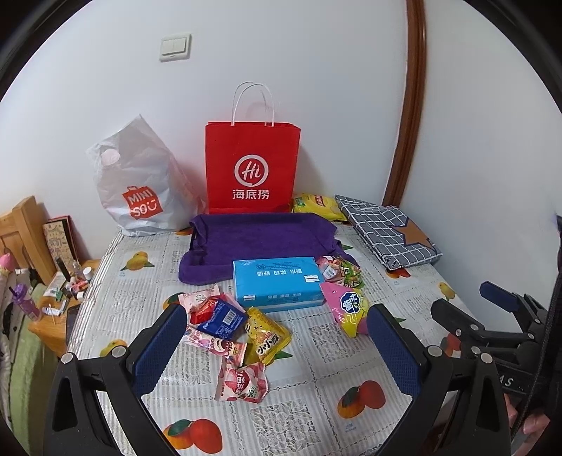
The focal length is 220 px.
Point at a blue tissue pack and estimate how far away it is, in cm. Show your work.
Location: (270, 284)
Edges: (235, 287), (321, 282)
Span in pixels = √((321 - 235)² + (287 - 282)²) = 86 px
Actual span ≈ 14.4 cm
Depth = focal length × actual span / span in pixels = 220 × 14.4 / 86 = 36.8 cm
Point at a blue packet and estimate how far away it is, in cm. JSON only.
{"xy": [227, 319], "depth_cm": 29.4}
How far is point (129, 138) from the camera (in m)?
0.32
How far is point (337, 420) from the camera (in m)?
0.21
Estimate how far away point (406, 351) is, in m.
0.07
